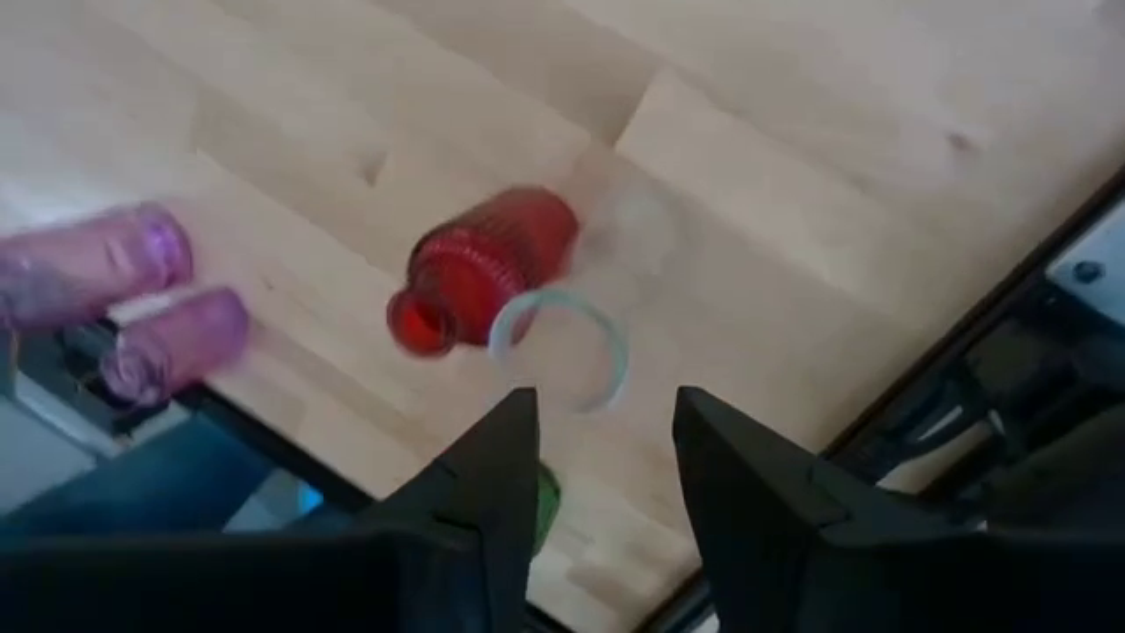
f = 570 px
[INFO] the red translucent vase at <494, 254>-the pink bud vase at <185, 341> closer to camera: The red translucent vase.
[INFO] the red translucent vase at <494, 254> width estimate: 4 centimetres.
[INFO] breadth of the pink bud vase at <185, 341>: 5 centimetres.
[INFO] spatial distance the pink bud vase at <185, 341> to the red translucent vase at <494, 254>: 26 centimetres.
